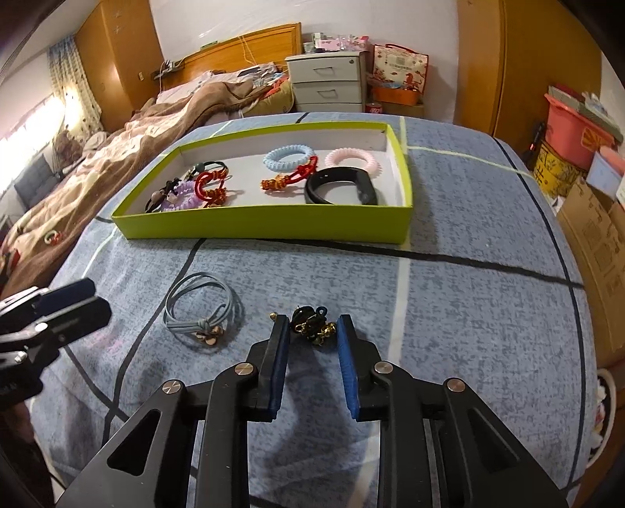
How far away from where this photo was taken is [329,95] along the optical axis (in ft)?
3.551

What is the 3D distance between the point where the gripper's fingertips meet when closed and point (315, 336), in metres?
0.011

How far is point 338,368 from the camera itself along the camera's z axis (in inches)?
4.44

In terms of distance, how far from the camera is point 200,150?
274 mm

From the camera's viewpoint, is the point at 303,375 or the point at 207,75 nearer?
the point at 303,375

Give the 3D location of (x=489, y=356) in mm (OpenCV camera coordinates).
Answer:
(99, 52, 99)

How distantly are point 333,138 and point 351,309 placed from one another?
197mm

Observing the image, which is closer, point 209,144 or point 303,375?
point 303,375

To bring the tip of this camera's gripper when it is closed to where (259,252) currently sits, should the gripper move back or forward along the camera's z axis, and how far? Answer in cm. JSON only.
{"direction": "forward", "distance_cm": 3.6}

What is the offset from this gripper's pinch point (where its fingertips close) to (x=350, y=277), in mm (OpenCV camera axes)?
(23, -28, 16)

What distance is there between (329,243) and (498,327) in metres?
0.125

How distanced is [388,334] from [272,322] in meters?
0.065

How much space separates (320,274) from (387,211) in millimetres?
56

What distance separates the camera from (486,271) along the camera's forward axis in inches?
5.16

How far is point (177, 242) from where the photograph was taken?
0.186 m

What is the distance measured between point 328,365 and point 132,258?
0.659ft

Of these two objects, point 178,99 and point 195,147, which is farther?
point 178,99

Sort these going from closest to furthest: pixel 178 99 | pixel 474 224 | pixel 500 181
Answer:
pixel 474 224, pixel 500 181, pixel 178 99

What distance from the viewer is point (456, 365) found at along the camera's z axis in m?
0.101

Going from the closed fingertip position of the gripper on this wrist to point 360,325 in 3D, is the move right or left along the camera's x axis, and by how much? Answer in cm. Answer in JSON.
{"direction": "right", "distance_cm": 2.6}

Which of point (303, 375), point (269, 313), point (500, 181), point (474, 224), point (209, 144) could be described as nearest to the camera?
point (303, 375)

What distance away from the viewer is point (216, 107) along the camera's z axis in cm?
69.3

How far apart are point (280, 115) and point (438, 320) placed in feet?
1.306

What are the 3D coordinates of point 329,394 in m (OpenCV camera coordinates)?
(0.009, 0.065, 0.105)

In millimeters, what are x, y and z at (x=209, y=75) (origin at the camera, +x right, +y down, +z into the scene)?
(-784, -1445, 1311)

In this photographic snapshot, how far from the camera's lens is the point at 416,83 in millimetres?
1065

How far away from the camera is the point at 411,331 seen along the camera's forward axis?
118 millimetres
